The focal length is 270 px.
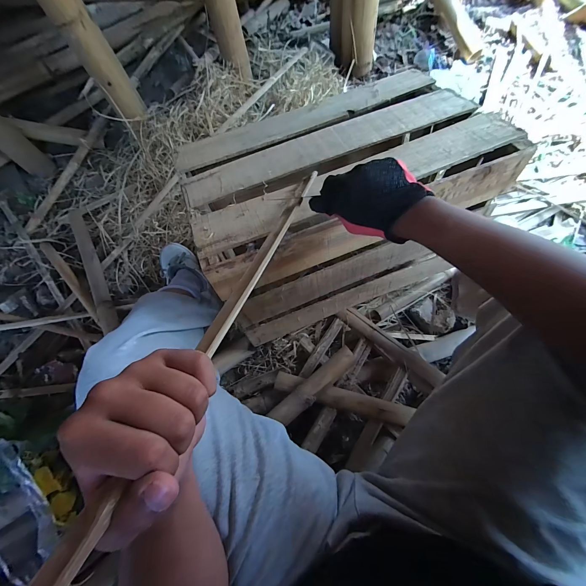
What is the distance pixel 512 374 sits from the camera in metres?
0.316

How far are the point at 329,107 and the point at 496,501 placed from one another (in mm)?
713

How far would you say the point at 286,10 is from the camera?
4.685ft

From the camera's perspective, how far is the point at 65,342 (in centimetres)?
79.8

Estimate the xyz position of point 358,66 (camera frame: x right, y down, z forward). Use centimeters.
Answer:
(27.6, -96.0, 115.5)

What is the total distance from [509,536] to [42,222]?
4.804 ft

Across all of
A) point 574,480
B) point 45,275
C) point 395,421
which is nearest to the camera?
point 574,480

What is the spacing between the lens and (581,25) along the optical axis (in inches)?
49.99

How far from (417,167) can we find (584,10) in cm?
170.9

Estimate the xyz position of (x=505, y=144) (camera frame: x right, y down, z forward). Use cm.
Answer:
(36.3, -25.4, 46.4)

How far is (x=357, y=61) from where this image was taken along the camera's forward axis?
1141 millimetres

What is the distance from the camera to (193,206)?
1.588 feet

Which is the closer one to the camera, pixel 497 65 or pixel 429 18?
pixel 497 65

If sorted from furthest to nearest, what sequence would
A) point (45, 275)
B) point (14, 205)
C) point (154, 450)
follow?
point (14, 205) > point (45, 275) > point (154, 450)

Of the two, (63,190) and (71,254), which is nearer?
(71,254)

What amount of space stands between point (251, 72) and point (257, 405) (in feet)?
3.983

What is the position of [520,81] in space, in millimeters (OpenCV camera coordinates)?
(944, -878, 1129)

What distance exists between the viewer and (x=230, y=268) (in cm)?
42.7

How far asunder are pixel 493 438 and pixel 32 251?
1.330m

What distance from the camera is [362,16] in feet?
3.354

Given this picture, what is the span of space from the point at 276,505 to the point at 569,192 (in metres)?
1.235

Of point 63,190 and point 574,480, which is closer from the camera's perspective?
point 574,480

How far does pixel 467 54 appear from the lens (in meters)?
1.180
